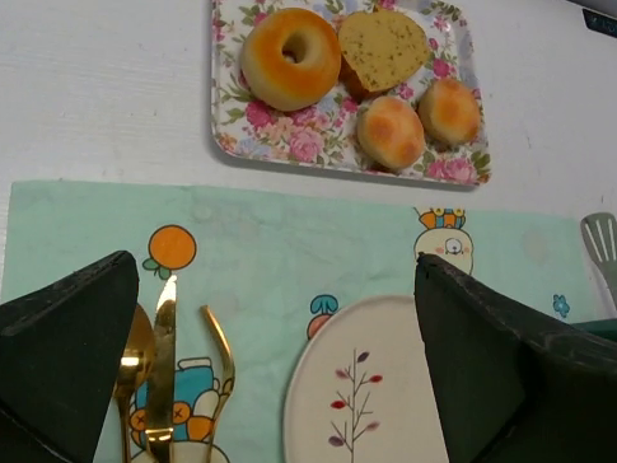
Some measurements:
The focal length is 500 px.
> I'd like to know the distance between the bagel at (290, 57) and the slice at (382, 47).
3.8 inches
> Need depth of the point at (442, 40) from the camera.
21.6 inches
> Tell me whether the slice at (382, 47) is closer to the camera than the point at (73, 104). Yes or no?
no
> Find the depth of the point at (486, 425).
3.8 inches
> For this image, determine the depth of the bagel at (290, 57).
17.2 inches
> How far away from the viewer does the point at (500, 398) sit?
3.6 inches
